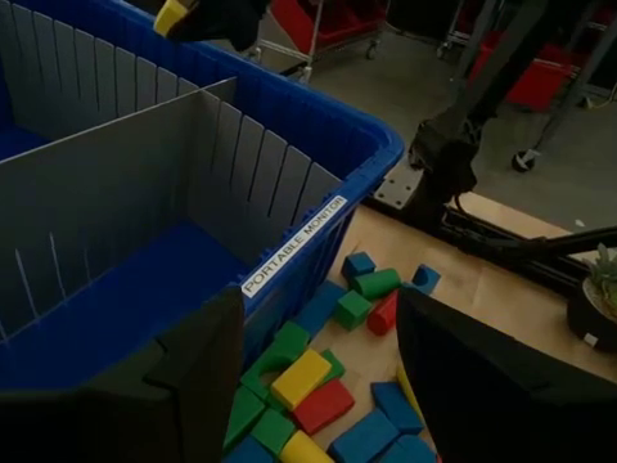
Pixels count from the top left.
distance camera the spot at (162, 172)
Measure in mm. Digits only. 461
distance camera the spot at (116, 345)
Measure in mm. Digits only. 402
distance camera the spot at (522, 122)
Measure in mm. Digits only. 3283
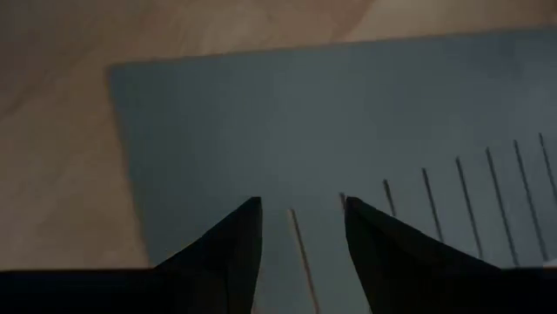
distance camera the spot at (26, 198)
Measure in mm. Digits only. 120
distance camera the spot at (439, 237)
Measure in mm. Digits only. 195
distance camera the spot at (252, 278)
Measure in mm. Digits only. 85
